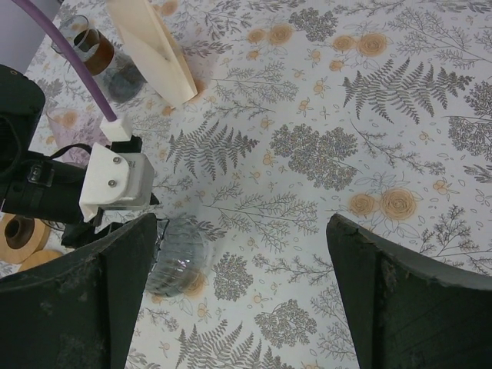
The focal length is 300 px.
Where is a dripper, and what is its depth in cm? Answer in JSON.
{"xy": [177, 265], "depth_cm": 43.0}
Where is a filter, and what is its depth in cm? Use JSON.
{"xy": [150, 46], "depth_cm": 44.9}
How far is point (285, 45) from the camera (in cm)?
48.4
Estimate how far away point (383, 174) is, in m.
0.379
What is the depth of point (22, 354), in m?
0.063
